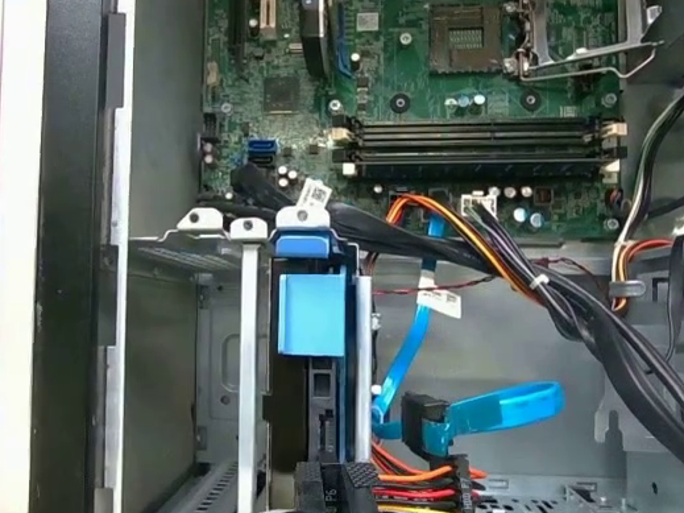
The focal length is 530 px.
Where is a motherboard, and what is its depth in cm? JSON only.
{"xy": [364, 78], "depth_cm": 30.9}
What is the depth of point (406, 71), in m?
0.309
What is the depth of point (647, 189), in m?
0.288
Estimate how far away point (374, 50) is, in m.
0.312
